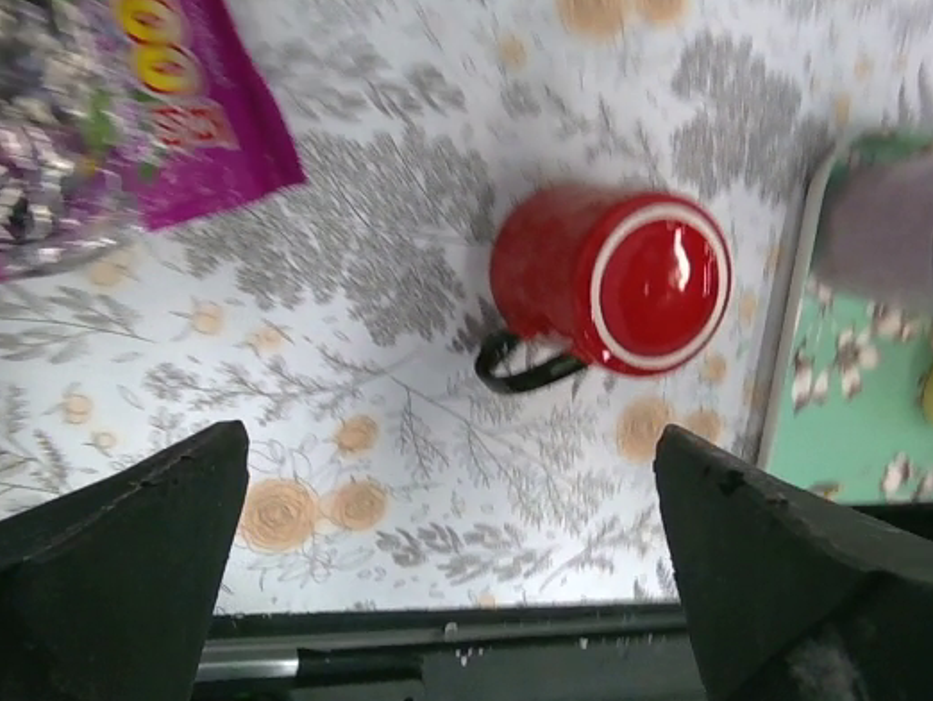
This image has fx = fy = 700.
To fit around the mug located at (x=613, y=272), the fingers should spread 3.0 in.
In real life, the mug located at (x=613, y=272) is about 4.4 in long.
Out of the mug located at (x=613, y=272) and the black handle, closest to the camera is the mug.
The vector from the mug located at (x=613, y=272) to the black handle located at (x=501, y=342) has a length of 3.6 in.
